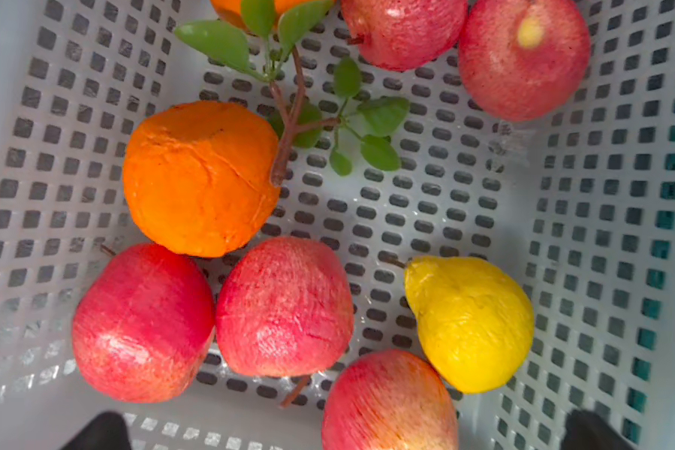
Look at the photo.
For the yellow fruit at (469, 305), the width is 5 cm.
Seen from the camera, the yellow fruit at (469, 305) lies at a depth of 22 cm.
